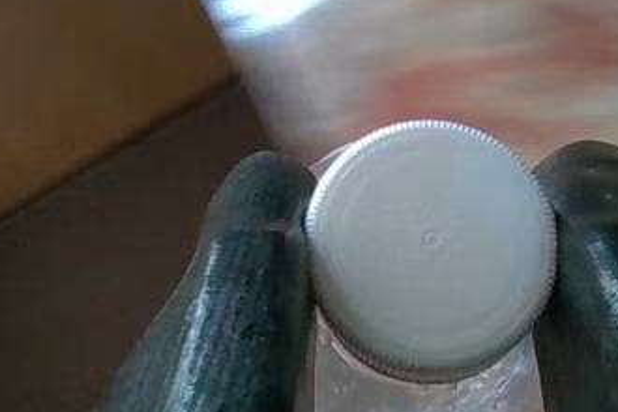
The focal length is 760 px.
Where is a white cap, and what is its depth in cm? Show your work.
Position in the image: (427, 218)
Opposite edges: (414, 122), (452, 376)
Span in the image = √((452 − 414)² + (376 − 122)²) = 257 px
Real span ≈ 2.9 cm
Depth = focal length × real span ÷ span in the image = 760 × 2.9 ÷ 257 = 8.6 cm
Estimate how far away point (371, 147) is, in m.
0.089
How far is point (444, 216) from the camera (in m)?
0.085
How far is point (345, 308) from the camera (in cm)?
8.2
